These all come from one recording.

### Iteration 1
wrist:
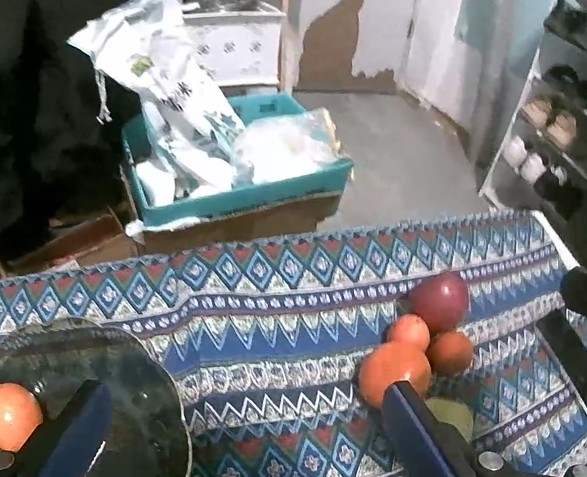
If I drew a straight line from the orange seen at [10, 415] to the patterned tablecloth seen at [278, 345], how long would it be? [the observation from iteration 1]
25.8 centimetres.

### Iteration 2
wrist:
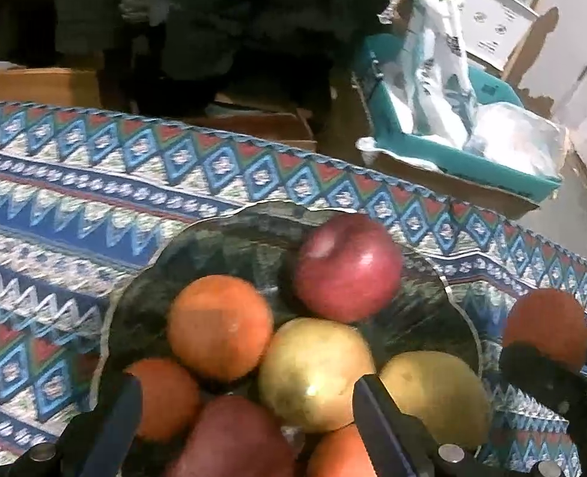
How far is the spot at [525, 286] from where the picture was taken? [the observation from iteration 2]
32.4 centimetres.
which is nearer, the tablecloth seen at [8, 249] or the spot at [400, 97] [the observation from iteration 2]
The tablecloth seen at [8, 249].
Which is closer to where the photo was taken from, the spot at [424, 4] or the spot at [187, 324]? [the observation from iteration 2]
The spot at [187, 324].
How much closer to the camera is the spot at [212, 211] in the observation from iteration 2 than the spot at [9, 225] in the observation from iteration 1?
18.2 centimetres.
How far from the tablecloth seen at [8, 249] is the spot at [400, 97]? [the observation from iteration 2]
53.3 centimetres.
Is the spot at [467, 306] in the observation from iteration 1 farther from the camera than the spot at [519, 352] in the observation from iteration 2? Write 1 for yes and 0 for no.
1
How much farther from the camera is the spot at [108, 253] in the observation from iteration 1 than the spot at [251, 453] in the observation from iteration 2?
51.8 centimetres.
